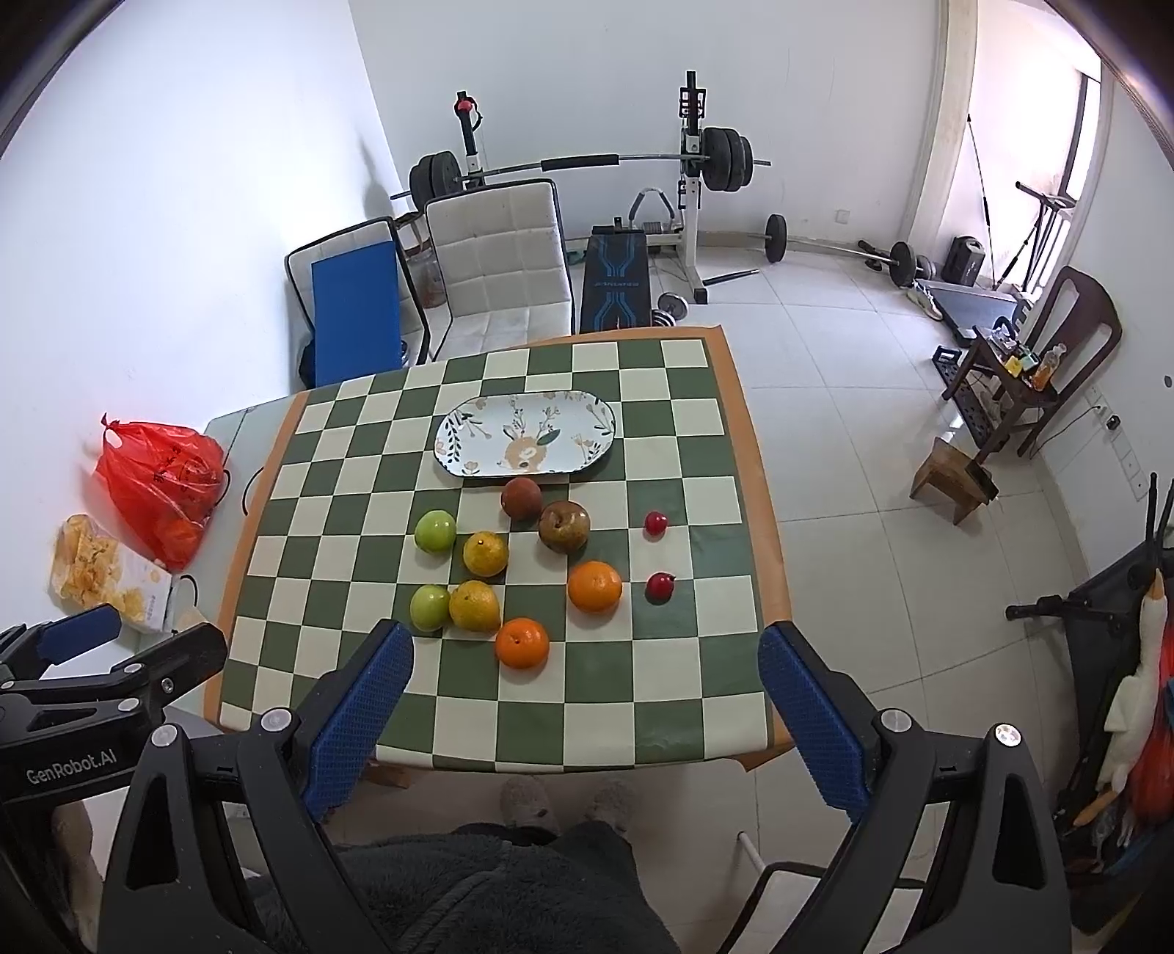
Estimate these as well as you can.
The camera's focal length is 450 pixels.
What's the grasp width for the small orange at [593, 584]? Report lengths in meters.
0.065 meters

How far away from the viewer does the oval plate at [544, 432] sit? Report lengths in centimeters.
69.0 centimeters

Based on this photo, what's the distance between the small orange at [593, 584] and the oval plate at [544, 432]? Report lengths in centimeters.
27.2 centimeters

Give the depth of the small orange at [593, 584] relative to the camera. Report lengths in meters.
0.524 meters

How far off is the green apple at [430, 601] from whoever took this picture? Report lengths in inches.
20.7 inches

